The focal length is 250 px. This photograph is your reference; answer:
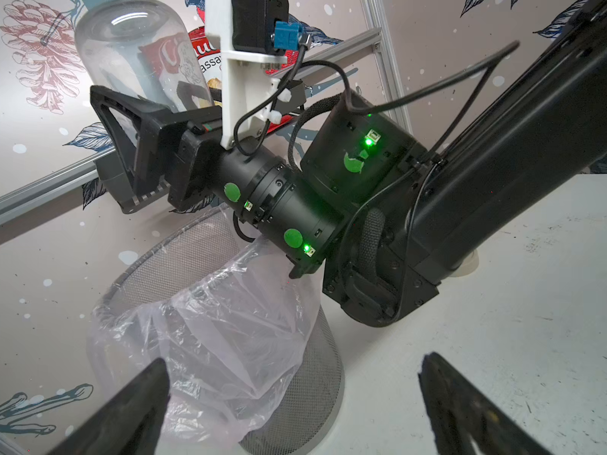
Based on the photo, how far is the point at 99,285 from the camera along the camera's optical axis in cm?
50.7

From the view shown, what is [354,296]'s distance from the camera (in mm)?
190

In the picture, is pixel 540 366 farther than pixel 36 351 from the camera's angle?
No

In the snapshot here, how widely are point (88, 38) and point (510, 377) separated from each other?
51.3cm

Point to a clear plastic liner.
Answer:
(235,334)

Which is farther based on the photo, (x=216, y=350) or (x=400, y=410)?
(x=400, y=410)

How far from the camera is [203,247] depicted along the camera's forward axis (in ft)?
1.24

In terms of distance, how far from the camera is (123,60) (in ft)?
0.58

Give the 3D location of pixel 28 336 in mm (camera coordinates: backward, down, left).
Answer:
(-455, 192, 518)

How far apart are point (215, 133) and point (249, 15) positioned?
7.0cm

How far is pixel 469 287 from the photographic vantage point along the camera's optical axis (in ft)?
1.43

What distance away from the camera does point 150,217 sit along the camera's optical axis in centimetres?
54.2

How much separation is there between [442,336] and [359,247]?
0.943 feet

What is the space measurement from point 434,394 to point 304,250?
12.0 centimetres

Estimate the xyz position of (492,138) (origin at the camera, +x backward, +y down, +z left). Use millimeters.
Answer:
(-158, -50, -112)

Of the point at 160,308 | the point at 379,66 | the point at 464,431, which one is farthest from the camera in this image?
the point at 379,66

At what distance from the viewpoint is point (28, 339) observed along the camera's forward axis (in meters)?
0.46

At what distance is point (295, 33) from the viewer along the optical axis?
0.506ft
